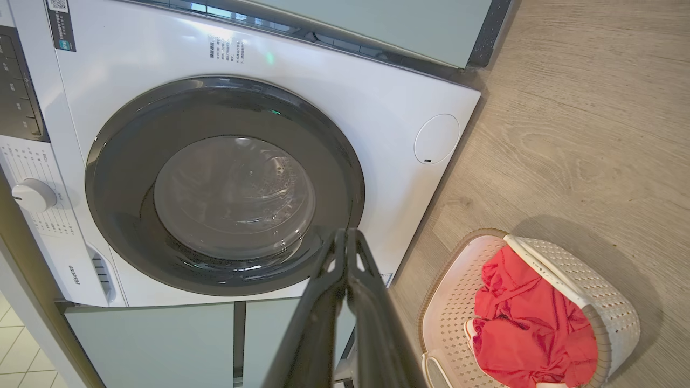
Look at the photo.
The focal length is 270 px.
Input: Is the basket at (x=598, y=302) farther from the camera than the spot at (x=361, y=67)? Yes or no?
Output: No.
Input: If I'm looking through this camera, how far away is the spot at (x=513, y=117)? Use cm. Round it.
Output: Approximately 51 centimetres.
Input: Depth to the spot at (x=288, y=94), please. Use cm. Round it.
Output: Approximately 41 centimetres.
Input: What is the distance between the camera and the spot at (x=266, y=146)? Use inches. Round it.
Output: Approximately 19 inches.
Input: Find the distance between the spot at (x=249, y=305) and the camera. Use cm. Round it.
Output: Approximately 71 centimetres.
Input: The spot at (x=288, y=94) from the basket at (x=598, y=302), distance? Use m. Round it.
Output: Approximately 0.47 metres.
